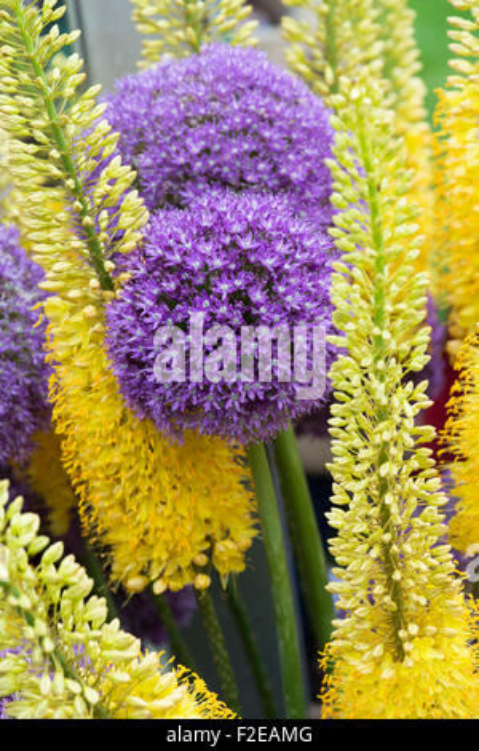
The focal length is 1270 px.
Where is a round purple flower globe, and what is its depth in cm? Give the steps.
Position in the image: (225, 317)
Edge pixels: (181, 435), (264, 195)
Size in the image = √((264 − 181)² + (435 − 195)²) = 254 px
Actual size ≈ 16.4 cm
Distance = focal length × actual size ÷ size in the image = 1270 × 16.4 ÷ 254 = 82.0 cm
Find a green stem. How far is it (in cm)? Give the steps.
Position in the image: (280, 582)
Edge pixels: (257, 445), (299, 716)
Size in the image = √((299 − 257)² + (716 − 445)²) = 274 px
Actual size ≈ 19.9 cm
Distance = focal length × actual size ÷ size in the image = 1270 × 19.9 ÷ 274 = 92.2 cm
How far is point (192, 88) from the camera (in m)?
0.935
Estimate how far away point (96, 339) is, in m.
0.879
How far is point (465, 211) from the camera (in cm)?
91.4
